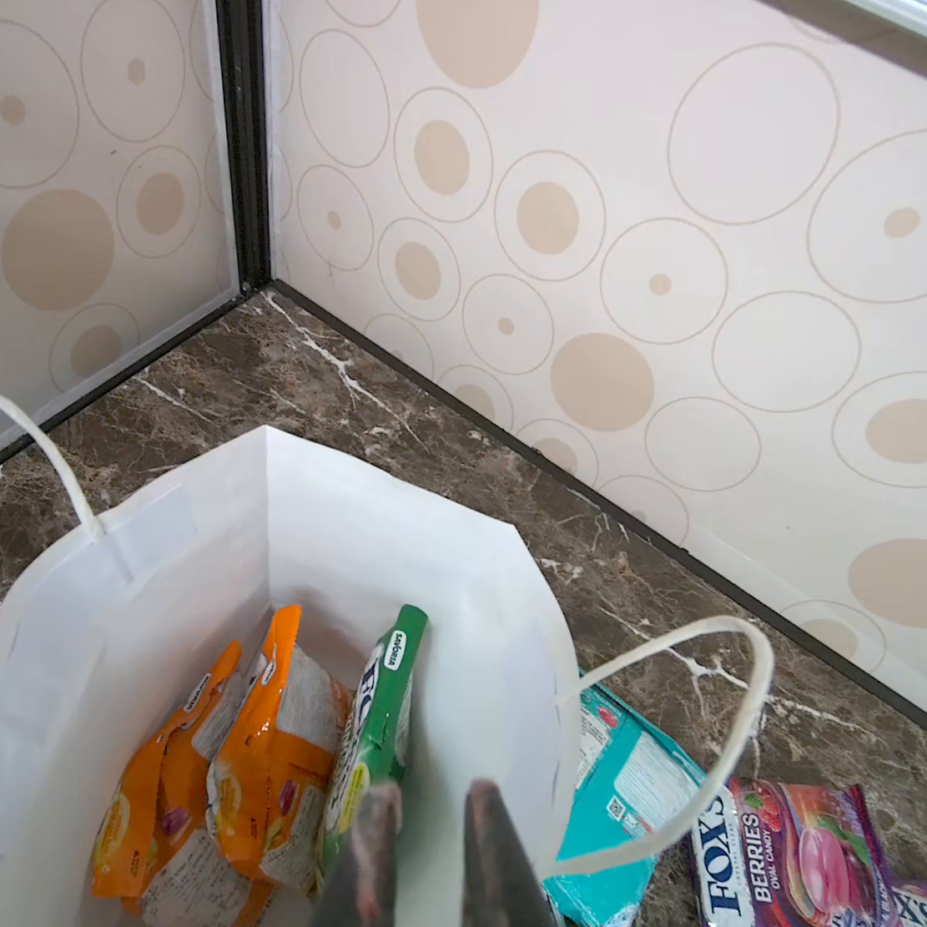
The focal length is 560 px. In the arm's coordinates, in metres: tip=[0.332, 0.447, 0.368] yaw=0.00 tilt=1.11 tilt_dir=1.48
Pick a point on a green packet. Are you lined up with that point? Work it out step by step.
Green packet: at (372, 756)
Spot straight below the gripper: (330, 904)
Error right in the picture ≈ 0.009 m
Error up in the picture ≈ 0.053 m
Picture right, in the arm's axes = (cos(yaw), sin(yaw)) = (cos(0.00), sin(0.00)) = (1.000, 0.000)
Picture up, in the arm's axes = (-sin(yaw), cos(yaw)) = (0.000, 1.000)
Move = error right × picture right + error up × picture up = 0.009 × (1.000, 0.000) + 0.053 × (0.000, 1.000) = (0.009, 0.053) m
Goal = tip + move = (0.332, 0.447) + (0.009, 0.053) = (0.341, 0.500) m
Distance to move = √(0.009² + 0.053²) = 0.054 m
Lined up (within 0.02 m)? 0.054 ≥ 0.02, so no
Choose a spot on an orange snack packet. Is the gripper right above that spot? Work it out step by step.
Orange snack packet: at (272, 766)
Spot straight below the gripper: (330, 904)
Error right in the picture ≈ -0.042 m
Error up in the picture ≈ 0.054 m
Picture right, in the arm's axes = (cos(yaw), sin(yaw)) = (cos(0.00), sin(0.00)) = (1.000, 0.000)
Picture up, in the arm's axes = (-sin(yaw), cos(yaw)) = (0.000, 1.000)
Move = error right × picture right + error up × picture up = -0.042 × (1.000, 0.000) + 0.054 × (0.000, 1.000) = (-0.042, 0.054) m
Goal = tip + move = (0.332, 0.447) + (-0.042, 0.054) = (0.290, 0.501) m
Distance to move = √((-0.042)² + 0.054²) = 0.068 m
Lined up (within 0.02 m)? 0.068 ≥ 0.02, so no
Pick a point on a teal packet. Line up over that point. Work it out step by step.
Teal packet: at (639, 777)
Spot straight below the gripper: (330, 904)
Error right in the picture ≈ 0.224 m
Error up in the picture ≈ 0.073 m
Picture right, in the arm's axes = (cos(yaw), sin(yaw)) = (cos(0.00), sin(0.00)) = (1.000, 0.000)
Picture up, in the arm's axes = (-sin(yaw), cos(yaw)) = (0.000, 1.000)
Move = error right × picture right + error up × picture up = 0.224 × (1.000, 0.000) + 0.073 × (0.000, 1.000) = (0.224, 0.073) m
Goal = tip + move = (0.332, 0.447) + (0.224, 0.073) = (0.556, 0.520) m
Distance to move = √(0.224² + 0.073²) = 0.236 m
Lined up before moving (within 0.02 m)? 0.236 ≥ 0.02, so no
